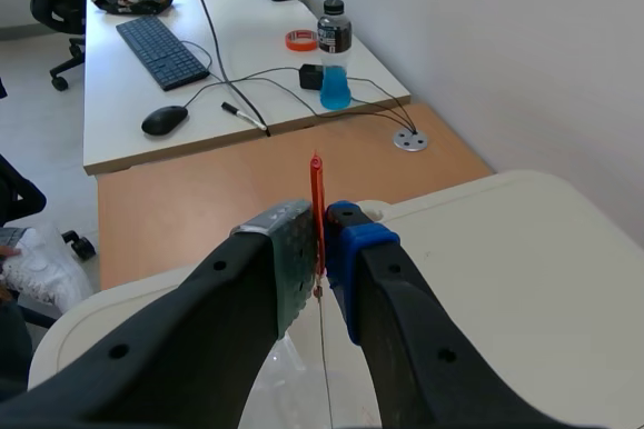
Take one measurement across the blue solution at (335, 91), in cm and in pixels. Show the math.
True size ≈ 9.2 cm
Opposite edges: (335, 66), (335, 109)
Apparent size = 109 − 66 = 43 px
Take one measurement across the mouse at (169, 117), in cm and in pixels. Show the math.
True size ≈ 9.7 cm
Opposite edges: (143, 131), (186, 109)
Apparent size = √((186 − 143)² + (131 − 109)²) = 48 px
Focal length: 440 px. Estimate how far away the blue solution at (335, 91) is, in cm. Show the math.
Distance = focal length × true size / apparent size = 440 × 9.2 / 43 = 94.1 cm
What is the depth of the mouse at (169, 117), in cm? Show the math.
Distance = focal length × true size / apparent size = 440 × 9.7 / 48 = 88.9 cm
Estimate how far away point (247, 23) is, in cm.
125.0
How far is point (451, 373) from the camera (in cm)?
6.2
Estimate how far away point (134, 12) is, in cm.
127.5
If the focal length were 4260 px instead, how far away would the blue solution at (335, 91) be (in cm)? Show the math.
Distance = focal length × true size / apparent size = 4260 × 9.2 / 43 = 911.4 cm
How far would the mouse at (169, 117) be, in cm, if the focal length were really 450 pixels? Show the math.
Distance = focal length × true size / apparent size = 450 × 9.7 / 48 = 90.9 cm
